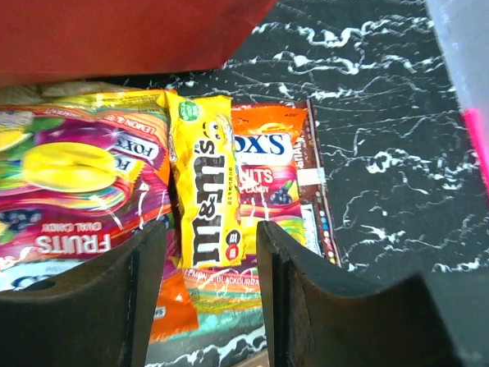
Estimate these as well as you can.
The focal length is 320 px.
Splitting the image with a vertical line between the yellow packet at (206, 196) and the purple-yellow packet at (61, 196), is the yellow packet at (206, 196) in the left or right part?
right

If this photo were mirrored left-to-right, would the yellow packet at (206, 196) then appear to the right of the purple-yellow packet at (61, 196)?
no

